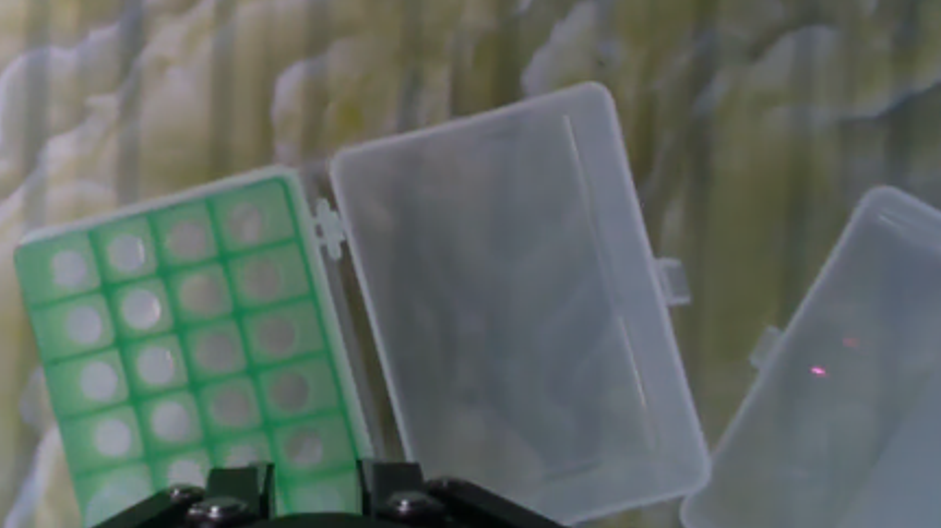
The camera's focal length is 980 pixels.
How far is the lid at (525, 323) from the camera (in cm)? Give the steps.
Real size ≈ 17.5 cm
Opposite edges: (469, 118), (579, 520)
Size in the image = √((579 − 469)² + (520 − 118)²) = 417 px
Distance = focal length × real size / size in the image = 980 × 17.5 / 417 = 41.1 cm
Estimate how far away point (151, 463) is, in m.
0.288
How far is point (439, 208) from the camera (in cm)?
41.5
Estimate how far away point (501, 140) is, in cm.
41.3
